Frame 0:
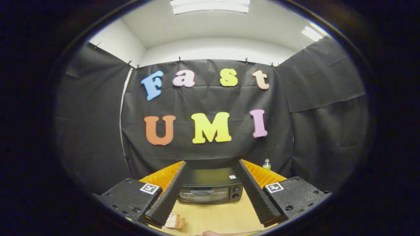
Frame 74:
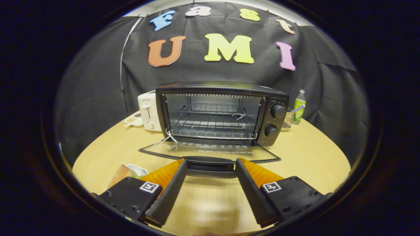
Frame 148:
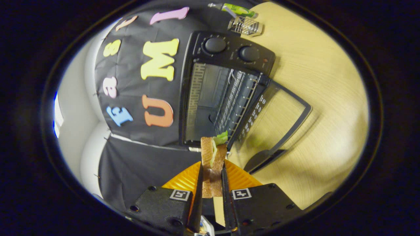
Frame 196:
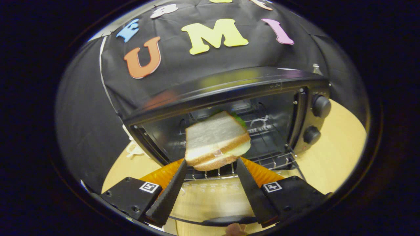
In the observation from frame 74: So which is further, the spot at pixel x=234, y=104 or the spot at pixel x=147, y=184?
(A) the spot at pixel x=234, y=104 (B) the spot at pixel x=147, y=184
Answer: (A) the spot at pixel x=234, y=104
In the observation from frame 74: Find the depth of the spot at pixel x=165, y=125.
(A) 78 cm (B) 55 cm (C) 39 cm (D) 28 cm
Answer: (D) 28 cm
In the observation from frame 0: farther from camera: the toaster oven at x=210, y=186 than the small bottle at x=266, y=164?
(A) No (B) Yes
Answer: (A) No
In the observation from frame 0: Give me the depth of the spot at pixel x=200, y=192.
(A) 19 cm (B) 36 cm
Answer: (B) 36 cm
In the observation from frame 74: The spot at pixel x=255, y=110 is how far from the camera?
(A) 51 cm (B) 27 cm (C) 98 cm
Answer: (B) 27 cm
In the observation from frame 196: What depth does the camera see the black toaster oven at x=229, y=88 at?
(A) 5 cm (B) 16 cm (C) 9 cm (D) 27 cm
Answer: (C) 9 cm
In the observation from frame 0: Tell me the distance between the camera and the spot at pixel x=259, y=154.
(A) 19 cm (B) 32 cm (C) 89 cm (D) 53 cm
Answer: (C) 89 cm
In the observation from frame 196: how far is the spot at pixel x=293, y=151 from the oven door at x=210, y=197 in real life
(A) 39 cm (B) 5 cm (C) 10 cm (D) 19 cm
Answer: (D) 19 cm
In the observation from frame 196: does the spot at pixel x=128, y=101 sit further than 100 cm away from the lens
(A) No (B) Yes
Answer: (A) No
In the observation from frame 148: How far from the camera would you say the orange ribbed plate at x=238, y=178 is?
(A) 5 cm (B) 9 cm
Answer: (B) 9 cm
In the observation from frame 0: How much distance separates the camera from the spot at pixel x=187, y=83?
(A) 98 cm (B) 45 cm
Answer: (A) 98 cm
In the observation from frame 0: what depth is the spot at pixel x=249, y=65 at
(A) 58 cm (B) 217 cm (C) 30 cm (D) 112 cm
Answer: (D) 112 cm
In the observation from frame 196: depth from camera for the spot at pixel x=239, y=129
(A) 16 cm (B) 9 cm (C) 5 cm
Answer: (A) 16 cm
